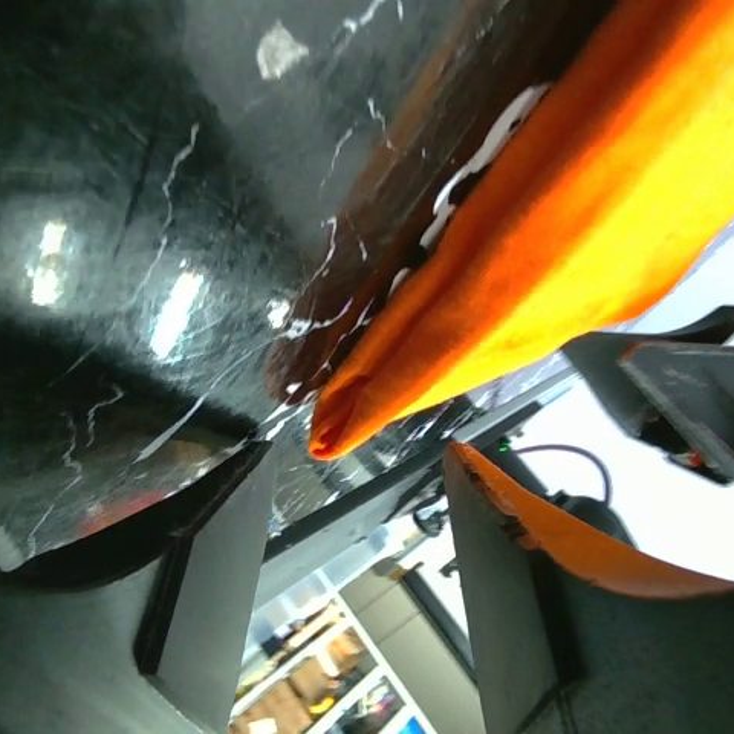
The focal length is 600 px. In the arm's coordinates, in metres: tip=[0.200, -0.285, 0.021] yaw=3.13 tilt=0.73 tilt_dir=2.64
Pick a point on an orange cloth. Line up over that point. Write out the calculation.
Orange cloth: pixel (688, 98)
Where the gripper would land: (348, 445)
Gap right in the image: about 0.062 m
Gap up in the image: about 0.078 m
Image right, in the arm's axes = (cos(yaw), sin(yaw)) = (cos(3.13), sin(3.13)) = (-1.000, 0.012)
Image up, in the arm's axes = (-sin(yaw), cos(yaw)) = (-0.012, -1.000)
Move = gap right * image right + gap up * image up = 0.062 * (-1.000, 0.012) + 0.078 * (-0.012, -1.000) = (-0.063, -0.077) m
New position = tip + move = (0.200, -0.285) + (-0.063, -0.077) = (0.137, -0.362) m
Distance to move = sqrt((-0.063)^2 + (-0.077)^2) = 0.099 m
Already lined up (within 0.02 m)? 0.099 >= 0.02, so no
